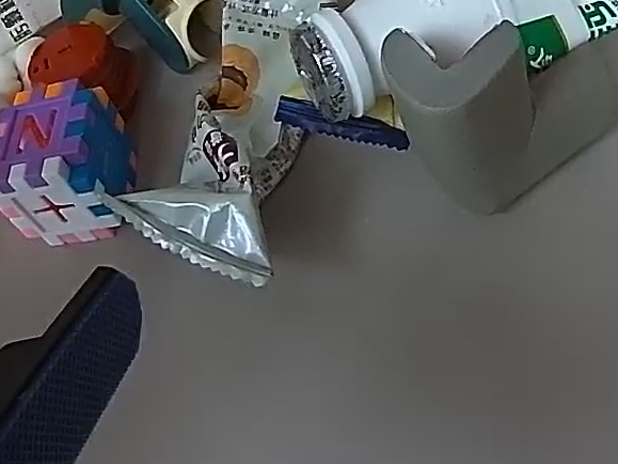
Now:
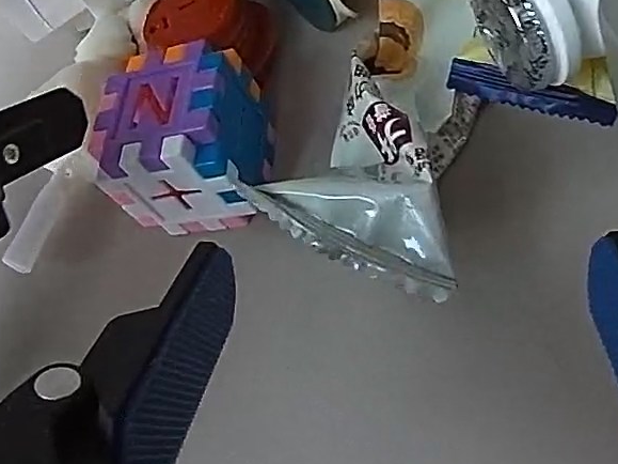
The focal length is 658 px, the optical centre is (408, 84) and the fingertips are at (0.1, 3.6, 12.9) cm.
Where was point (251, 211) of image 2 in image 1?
[116, 222]
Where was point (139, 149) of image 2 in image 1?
[24, 168]
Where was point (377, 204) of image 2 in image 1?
[210, 210]
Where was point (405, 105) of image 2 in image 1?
[239, 134]
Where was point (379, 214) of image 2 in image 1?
[211, 218]
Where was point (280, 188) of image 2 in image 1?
[134, 197]
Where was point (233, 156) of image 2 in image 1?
[100, 176]
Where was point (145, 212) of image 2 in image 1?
[29, 224]
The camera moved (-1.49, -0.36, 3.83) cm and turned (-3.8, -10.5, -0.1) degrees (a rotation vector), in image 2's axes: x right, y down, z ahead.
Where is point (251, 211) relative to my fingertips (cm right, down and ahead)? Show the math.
Same point in image 1: (116, 222)
Lens distortion: too large to triangulate
Depth ≈ 17.5 cm
Right of the camera ≈ -4.3 cm
Down from the camera ≈ 3.5 cm
From the fingertips = (right, down, depth) - fingertips = (-4.3, 3.5, 17.5) - (0.1, 3.6, 12.9) = (-4.4, -0.1, 4.6) cm
Between the fingers? no
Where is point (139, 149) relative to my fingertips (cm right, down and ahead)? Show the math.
Same point in image 1: (24, 168)
Lens distortion: too large to triangulate
Depth ≈ 15.9 cm
Right of the camera ≈ -7.0 cm
Down from the camera ≈ 1.7 cm
From the fingertips = (right, down, depth) - fingertips = (-7.0, 1.7, 15.9) - (0.1, 3.6, 12.9) = (-7.1, -1.9, 3.0) cm
Between the fingers? no
